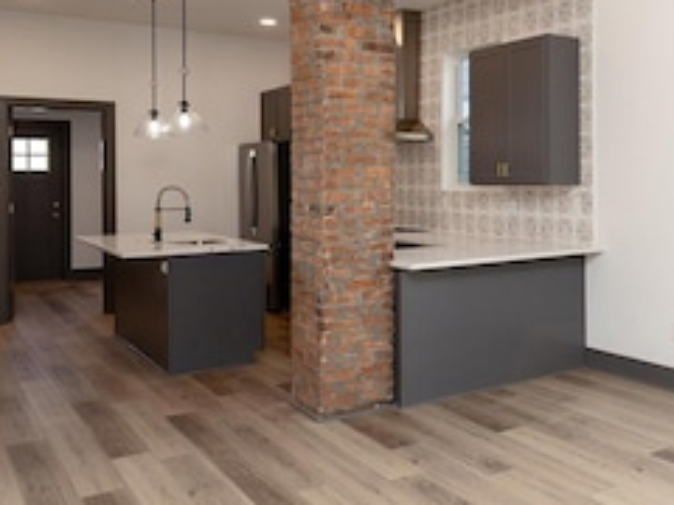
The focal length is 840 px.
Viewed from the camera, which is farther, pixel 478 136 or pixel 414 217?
pixel 414 217

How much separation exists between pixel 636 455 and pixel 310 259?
207cm

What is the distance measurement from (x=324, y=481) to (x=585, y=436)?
1290 millimetres

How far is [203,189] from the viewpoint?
9431 millimetres

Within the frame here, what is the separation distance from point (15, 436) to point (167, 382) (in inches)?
45.8

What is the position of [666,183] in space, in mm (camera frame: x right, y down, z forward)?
(1925, -414, 4686)

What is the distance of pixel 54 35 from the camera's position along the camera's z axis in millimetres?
8807

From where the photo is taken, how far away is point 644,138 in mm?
4848

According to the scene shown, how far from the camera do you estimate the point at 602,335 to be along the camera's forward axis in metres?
5.28

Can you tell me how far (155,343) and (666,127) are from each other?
3.74m

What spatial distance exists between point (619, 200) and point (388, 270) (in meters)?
1.53

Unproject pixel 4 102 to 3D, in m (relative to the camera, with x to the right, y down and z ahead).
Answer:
(-2.80, -1.31, 8.61)

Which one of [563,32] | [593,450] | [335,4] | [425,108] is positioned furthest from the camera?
[425,108]

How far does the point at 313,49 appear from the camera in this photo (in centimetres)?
475

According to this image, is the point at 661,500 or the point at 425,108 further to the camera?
the point at 425,108

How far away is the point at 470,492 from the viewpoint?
339 centimetres

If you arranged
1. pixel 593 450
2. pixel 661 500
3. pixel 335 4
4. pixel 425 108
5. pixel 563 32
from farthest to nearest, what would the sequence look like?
pixel 425 108
pixel 563 32
pixel 335 4
pixel 593 450
pixel 661 500

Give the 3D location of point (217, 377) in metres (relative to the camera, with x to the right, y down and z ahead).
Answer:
(-0.71, 0.82, 5.83)

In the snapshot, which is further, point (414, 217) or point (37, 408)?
point (414, 217)

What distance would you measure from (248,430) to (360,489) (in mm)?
1116

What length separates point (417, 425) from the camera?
4432mm

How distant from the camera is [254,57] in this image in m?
9.47

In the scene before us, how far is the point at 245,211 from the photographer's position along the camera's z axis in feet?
29.7
